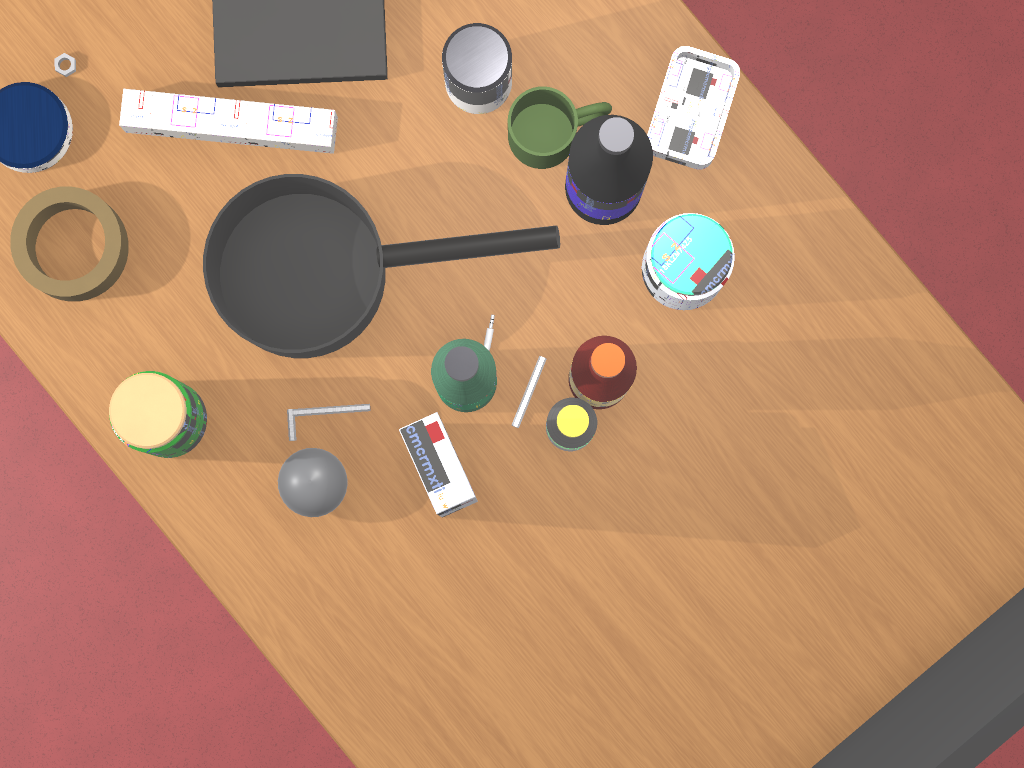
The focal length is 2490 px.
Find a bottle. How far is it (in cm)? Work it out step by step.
Location: (602, 371)
Edge pixels: (575, 355), (629, 387)
Apparent span = sqrt((629 - 575)**2 + (387 - 355)**2) = 63 px
Actual span ~ 5.8 cm
Depth = focal length * actual span / apparent span = 2490 * 5.8 / 63 = 229.2 cm
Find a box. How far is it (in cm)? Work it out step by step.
Location: (228, 121)
Edge pixels: (121, 110), (335, 131)
Apparent span = sqrt((335 - 121)**2 + (131 - 110)**2) = 215 px
Actual span ~ 20.8 cm
Depth = focal length * actual span / apparent span = 2490 * 20.8 / 215 = 240.9 cm
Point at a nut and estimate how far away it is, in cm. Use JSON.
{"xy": [70, 69], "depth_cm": 244.2}
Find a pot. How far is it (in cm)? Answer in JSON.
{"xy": [318, 263], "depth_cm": 243.4}
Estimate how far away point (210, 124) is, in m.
2.40
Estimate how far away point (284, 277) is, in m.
2.43
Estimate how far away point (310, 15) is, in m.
2.43
